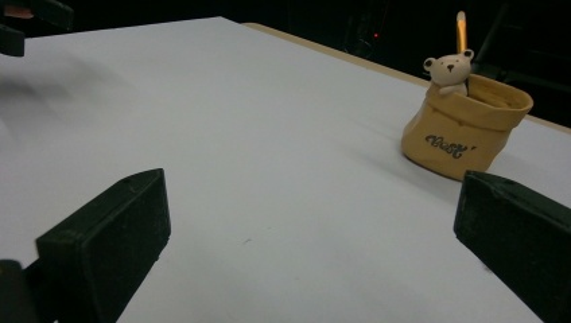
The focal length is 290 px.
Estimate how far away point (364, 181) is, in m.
0.258
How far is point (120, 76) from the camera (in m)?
0.386
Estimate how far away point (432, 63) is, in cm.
23.9
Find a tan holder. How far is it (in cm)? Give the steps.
Position in the image: (457, 131)
Opposite edges: (435, 171), (491, 79)
Span in pixels = sqrt((491 - 435)**2 + (171 - 79)**2) = 108 px
Real span ~ 9.8 cm
Depth = focal length * real span / span in pixels = 290 * 9.8 / 108 = 26.3 cm
